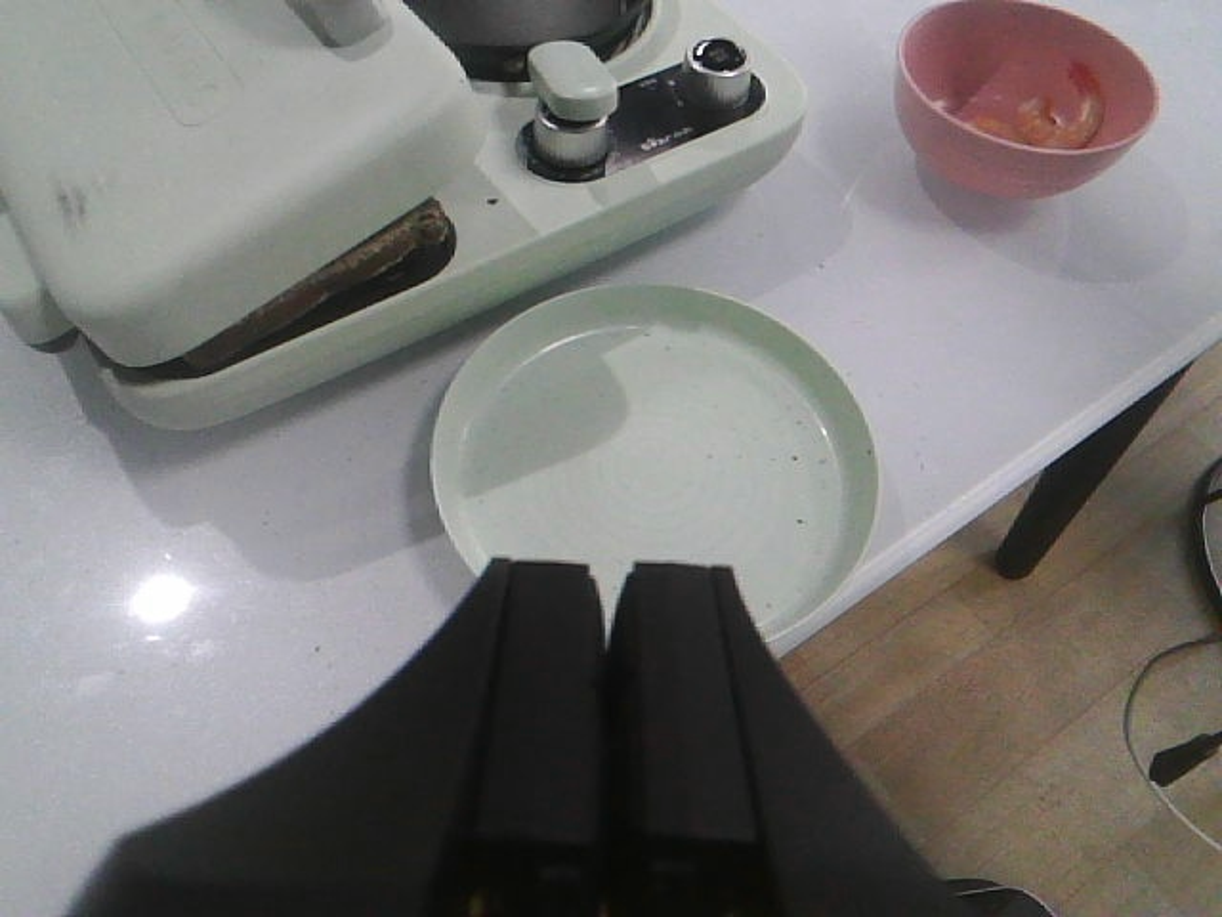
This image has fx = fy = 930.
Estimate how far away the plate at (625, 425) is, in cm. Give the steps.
True size ≈ 18.4 cm
Opposite edges: (441, 414), (877, 488)
Size in pixels = √((877 − 441)² + (488 − 414)²) = 442 px
Distance from the camera = focal length × true size ÷ size in pixels = 930 × 18.4 ÷ 442 = 38.7 cm
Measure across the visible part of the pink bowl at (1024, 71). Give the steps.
True size ≈ 13.4 cm
Opposite edges: (896, 99), (1156, 99)
Size in pixels = 1156 − 896 = 260 px
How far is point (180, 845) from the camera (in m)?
0.063
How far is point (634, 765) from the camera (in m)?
0.077
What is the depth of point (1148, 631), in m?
1.232
